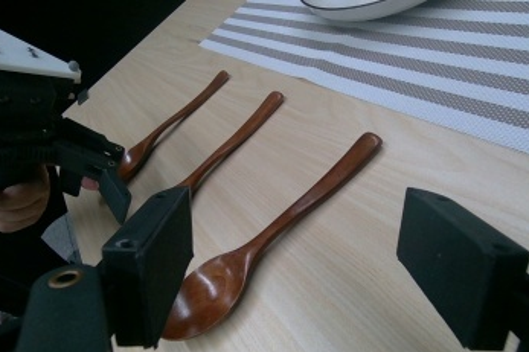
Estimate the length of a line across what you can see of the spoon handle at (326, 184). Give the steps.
Real size ≈ 11.1 cm
Opposite edges: (250, 256), (377, 137)
Size in pixels = √((377 - 250)² + (256 - 137)²) = 174 px
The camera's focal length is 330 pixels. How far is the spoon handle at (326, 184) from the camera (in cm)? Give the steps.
Depth = focal length · real size / size in pixels = 330 · 11.1 / 174 = 21.1 cm
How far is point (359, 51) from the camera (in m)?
0.28
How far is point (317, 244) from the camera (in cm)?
20.0
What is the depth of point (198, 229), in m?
0.26
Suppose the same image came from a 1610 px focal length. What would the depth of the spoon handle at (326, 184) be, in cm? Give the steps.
Depth = focal length · real size / size in pixels = 1610 · 11.1 / 174 = 102.7 cm
